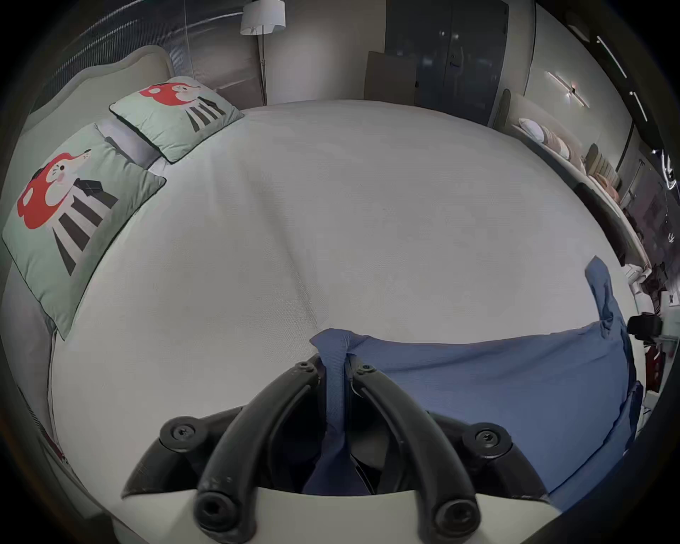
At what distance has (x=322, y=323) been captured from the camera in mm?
159

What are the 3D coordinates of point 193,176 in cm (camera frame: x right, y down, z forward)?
(-31.3, -20.4, 32.2)

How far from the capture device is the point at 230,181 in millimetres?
288

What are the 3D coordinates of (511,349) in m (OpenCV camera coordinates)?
(0.159, 0.072, 0.134)

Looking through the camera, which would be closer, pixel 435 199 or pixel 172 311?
pixel 172 311

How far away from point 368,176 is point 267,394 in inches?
11.69

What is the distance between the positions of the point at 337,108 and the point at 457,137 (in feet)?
1.426

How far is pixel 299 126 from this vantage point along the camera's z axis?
452 millimetres

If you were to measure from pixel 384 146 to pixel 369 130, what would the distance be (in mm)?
119

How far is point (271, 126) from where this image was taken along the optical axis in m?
0.471

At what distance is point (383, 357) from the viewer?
0.458 feet

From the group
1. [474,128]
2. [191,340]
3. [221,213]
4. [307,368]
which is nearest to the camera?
[307,368]

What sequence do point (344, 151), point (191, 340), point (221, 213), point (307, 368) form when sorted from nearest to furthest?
point (307, 368) < point (191, 340) < point (221, 213) < point (344, 151)

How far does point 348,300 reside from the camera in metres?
0.170

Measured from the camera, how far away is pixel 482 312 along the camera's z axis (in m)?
0.160

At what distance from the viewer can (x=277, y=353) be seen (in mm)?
145

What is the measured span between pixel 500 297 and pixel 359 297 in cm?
15.3

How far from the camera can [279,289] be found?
17.6 centimetres

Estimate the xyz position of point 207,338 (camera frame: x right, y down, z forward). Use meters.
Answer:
(-0.119, 0.060, 0.148)

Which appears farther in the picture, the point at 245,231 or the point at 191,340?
the point at 245,231

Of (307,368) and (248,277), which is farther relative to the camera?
(248,277)

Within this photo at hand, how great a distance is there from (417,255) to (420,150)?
30.3 centimetres

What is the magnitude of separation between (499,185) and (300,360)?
0.455m
